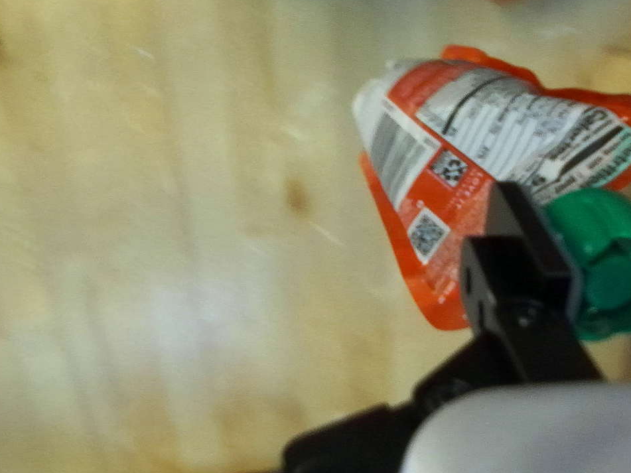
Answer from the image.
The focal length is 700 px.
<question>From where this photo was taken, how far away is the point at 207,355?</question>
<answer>16.9 inches</answer>
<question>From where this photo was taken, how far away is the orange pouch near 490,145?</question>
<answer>7.4 inches</answer>
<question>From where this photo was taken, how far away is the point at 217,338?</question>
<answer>16.8 inches</answer>
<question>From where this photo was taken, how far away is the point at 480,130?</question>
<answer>7.6 inches</answer>
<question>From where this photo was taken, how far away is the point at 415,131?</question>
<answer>8.4 inches</answer>
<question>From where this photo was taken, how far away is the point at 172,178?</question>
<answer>15.0 inches</answer>
